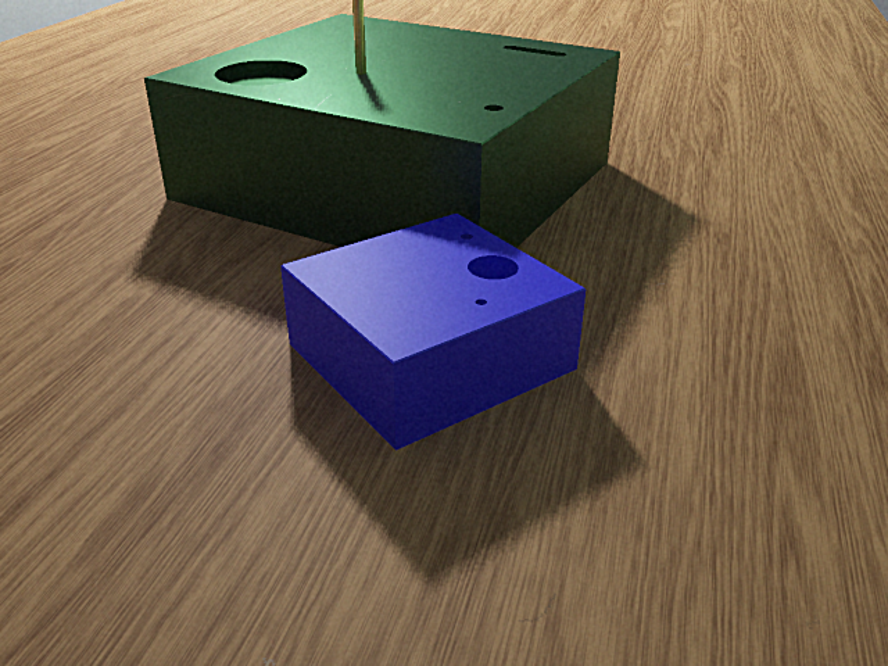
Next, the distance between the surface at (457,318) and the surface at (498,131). 10.4 centimetres
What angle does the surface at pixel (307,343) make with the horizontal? 90°
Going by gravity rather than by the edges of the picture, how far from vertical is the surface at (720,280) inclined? 90°
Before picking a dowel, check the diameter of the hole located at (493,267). 1.9 centimetres
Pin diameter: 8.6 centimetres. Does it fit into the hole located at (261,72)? no
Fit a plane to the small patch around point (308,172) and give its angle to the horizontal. 90°
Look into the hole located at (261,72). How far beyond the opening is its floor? 0.7 centimetres
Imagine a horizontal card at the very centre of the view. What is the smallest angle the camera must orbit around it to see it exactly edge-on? 33°
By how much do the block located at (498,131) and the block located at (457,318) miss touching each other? 0.6 centimetres
